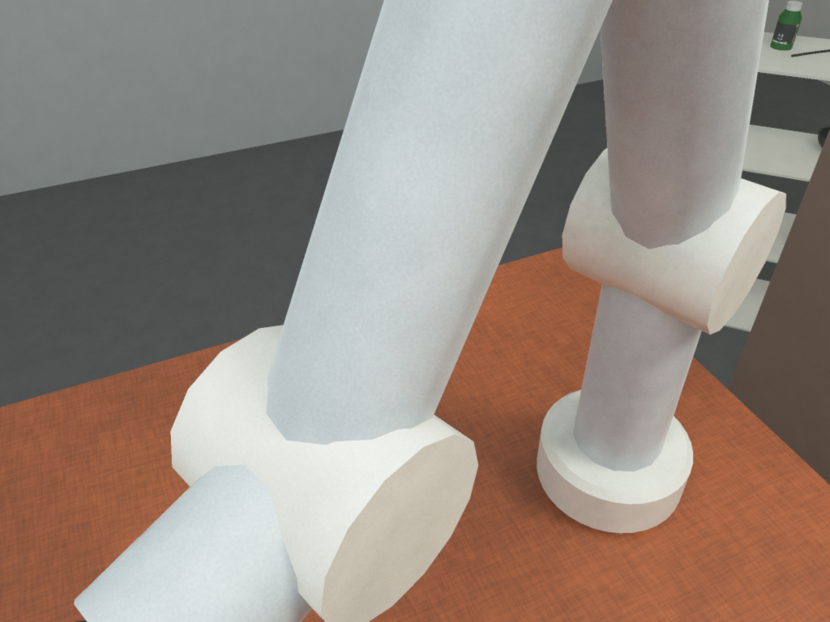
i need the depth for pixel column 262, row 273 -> ~212.7 cm
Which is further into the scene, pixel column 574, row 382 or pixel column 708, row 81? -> pixel column 574, row 382
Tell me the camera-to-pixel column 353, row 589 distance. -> ~18.7 cm
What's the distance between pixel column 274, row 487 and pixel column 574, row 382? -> ~32.3 cm
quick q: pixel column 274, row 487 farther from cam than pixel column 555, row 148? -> nope
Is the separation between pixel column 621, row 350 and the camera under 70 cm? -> yep
